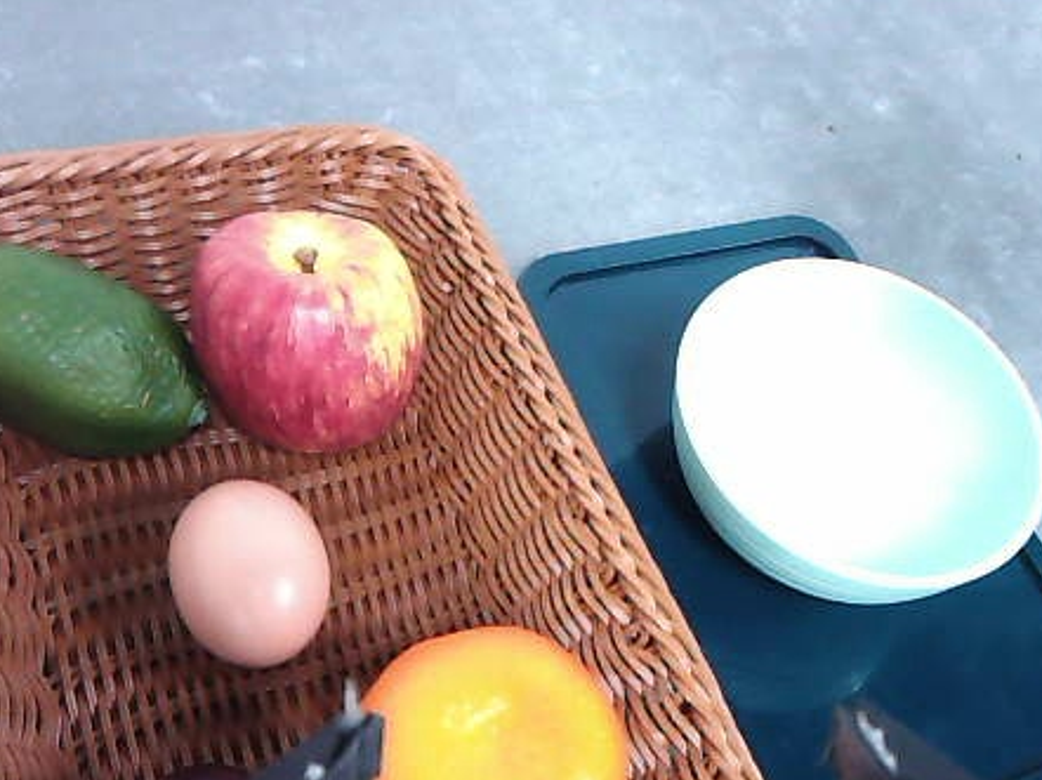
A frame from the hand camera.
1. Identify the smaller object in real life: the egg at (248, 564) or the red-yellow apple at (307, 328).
The egg.
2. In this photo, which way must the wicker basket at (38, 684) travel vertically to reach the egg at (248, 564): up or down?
Up.
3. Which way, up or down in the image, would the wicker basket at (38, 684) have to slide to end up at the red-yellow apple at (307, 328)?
Up.
